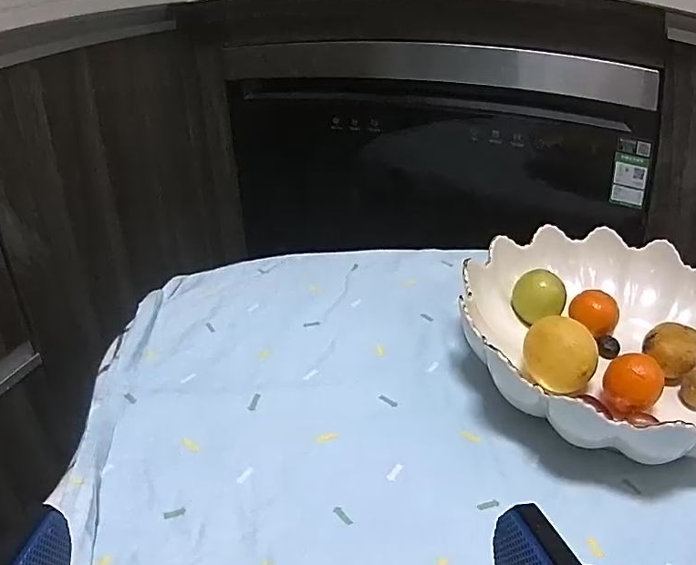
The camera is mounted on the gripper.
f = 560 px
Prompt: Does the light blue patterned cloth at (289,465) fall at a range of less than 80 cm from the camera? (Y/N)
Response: Y

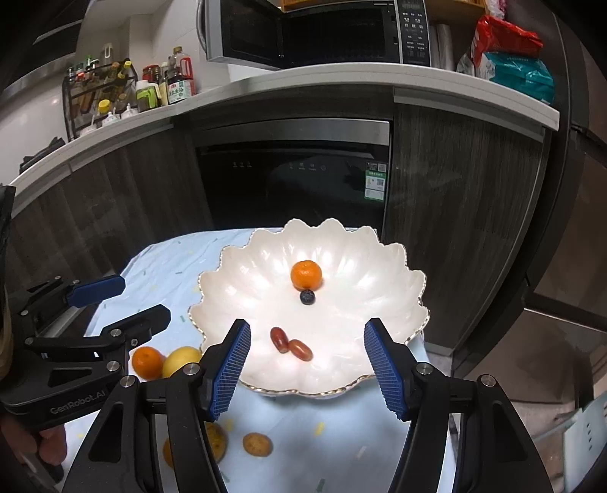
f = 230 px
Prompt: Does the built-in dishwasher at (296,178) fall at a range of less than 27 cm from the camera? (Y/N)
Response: N

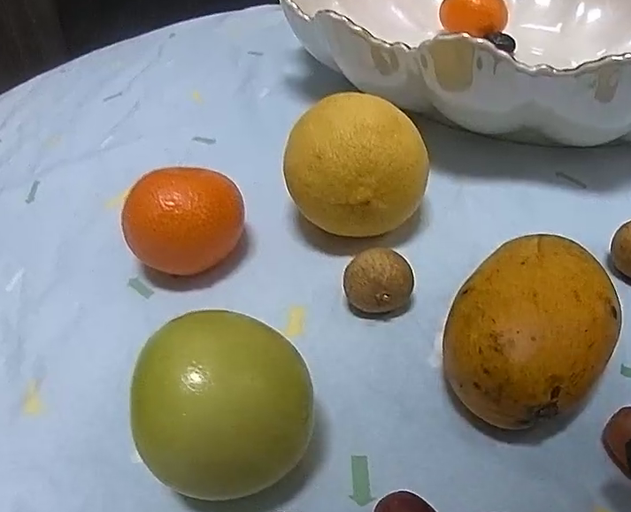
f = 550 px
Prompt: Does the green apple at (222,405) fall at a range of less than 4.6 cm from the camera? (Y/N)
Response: N

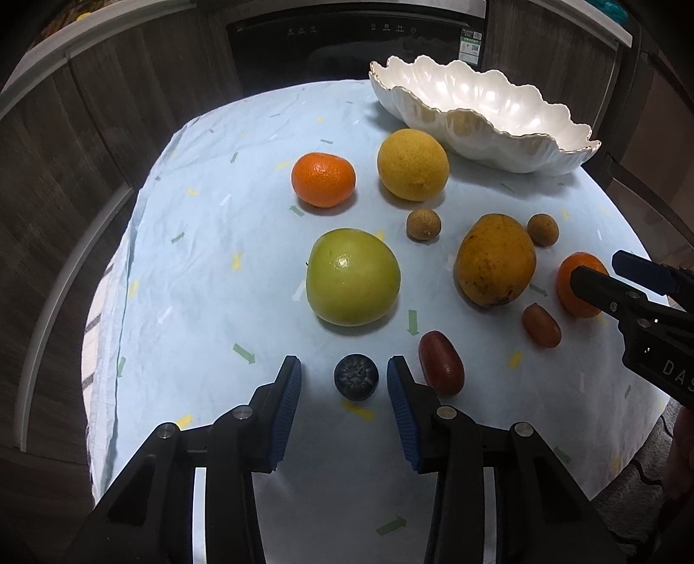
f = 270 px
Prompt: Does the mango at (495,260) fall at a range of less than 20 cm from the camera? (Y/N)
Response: Y

